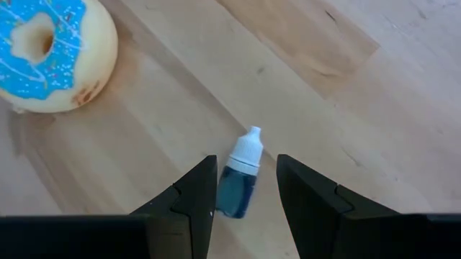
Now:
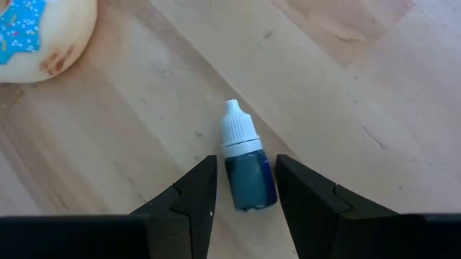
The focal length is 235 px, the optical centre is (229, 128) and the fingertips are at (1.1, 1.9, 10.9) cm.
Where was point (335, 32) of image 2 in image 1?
[316, 69]
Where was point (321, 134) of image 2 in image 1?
[307, 154]
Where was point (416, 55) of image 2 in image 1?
[383, 88]
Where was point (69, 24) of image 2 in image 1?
[96, 64]
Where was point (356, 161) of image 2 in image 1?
[337, 176]
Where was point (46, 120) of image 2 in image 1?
[73, 142]
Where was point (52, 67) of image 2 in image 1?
[81, 99]
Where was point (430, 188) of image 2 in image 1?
[397, 199]
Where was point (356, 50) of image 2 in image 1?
[334, 83]
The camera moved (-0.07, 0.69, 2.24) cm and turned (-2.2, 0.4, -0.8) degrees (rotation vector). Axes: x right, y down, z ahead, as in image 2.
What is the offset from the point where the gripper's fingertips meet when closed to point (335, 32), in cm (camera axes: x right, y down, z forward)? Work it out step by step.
Match in image 1: (316, 69)
Lens distortion: small
Corrected for the turn = (316, 69) rotated by (2.2, -0.4, 0.8) degrees = (316, 61)
Shift in y = 61 − 32 = 29 px
Pixels from centre = 61 − 128 = -67 px
Depth = (focal length × move down − pixels from centre × move ahead) ÷ shift = (235 × 0.69 − (-67) × 2.24) ÷ 29 = (162.15 − (-150.08)) ÷ 29 = 312.23 ÷ 29 = 10.8 cm
Right of the camera = (x − centre x) × depth ÷ focal length = (335 − 229) × 10.8 ÷ 235 = 4.9 cm
Down from the camera = (y − centre y) × depth ÷ focal length = (32 − 128) × 10.8 ÷ 235 = -4.4 cm
From the fingertips = (right, down, depth) − fingertips = (4.9, -4.4, 10.8) − (1.1, 1.9, 10.9) = (3.8, -6.3, -0.1) cm
Between the fingers? no
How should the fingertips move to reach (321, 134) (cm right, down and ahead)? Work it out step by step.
Match in image 1: (307, 154)
Lens distortion: small
Corrected for the turn = (307, 154) rotated by (2.2, -0.4, 0.8) degrees = (305, 146)
Shift in x = 305 − 321 = -16 px
Pixels from centre = 305 − 229 = 76 px
Depth = (focal length × move right − pixels from centre × move ahead) ÷ shift = (235 × (-0.07) − 76 × 2.24) ÷ (-16) = (-16.45 − 170.24) ÷ (-16) = -186.69 ÷ (-16) = 11.7 cm
Right of the camera = (x − centre x) × depth ÷ focal length = (321 − 229) × 11.7 ÷ 235 = 4.6 cm
Down from the camera = (y − centre y) × depth ÷ focal length = (134 − 128) × 11.7 ÷ 235 = 0.3 cm
From the fingertips = (right, down, depth) − fingertips = (4.6, 0.3, 11.7) − (1.1, 1.9, 10.9) = (3.5, -1.6, 0.8) cm
Between the fingers? maybe
